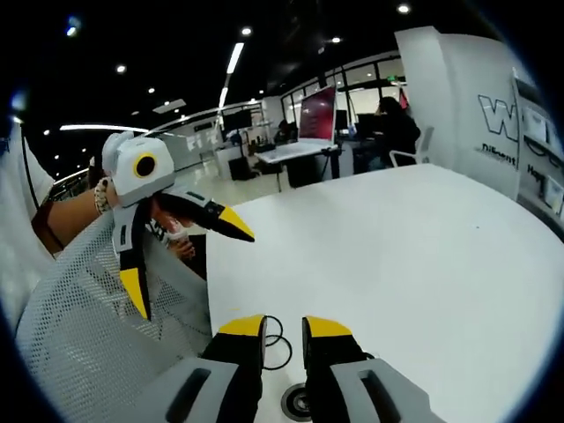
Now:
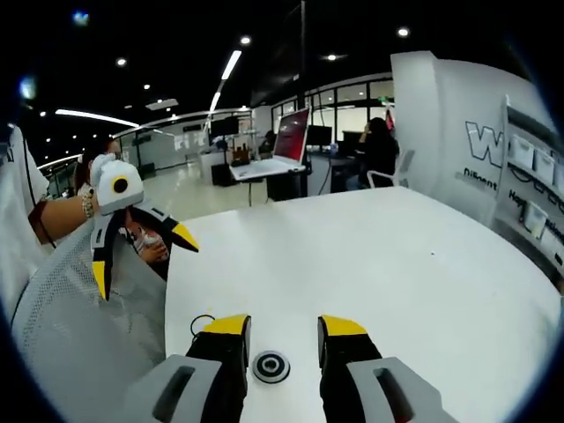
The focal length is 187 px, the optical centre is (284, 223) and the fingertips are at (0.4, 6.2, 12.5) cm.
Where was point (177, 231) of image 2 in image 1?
[225, 217]
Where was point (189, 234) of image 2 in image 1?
[240, 221]
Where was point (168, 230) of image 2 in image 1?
[214, 217]
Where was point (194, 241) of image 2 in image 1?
[247, 228]
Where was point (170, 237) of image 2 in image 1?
[216, 226]
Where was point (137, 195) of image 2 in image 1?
[167, 177]
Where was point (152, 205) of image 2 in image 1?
[187, 189]
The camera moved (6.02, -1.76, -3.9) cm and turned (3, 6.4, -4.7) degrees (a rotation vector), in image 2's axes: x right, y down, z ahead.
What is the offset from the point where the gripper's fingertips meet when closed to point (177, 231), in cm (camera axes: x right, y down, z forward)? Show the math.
In image 1: (225, 217)
Lens distortion: too large to triangulate
Depth: about 22.8 cm
Right of the camera: about -14.8 cm
Down from the camera: about 1.1 cm
Offset = (right, down, depth) - fingertips = (-14.8, 1.1, 22.8) - (0.4, 6.2, 12.5) = (-15.2, -5.1, 10.3) cm
If I closed now, would that point be between the fingertips? no
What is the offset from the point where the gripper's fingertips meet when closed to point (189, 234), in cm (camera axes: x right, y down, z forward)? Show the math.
In image 1: (240, 221)
Lens distortion: too large to triangulate
Depth: about 23.6 cm
Right of the camera: about -13.3 cm
Down from the camera: about 1.6 cm
Offset = (right, down, depth) - fingertips = (-13.3, 1.6, 23.6) - (0.4, 6.2, 12.5) = (-13.7, -4.6, 11.1) cm
If I closed now, would that point be between the fingertips? no
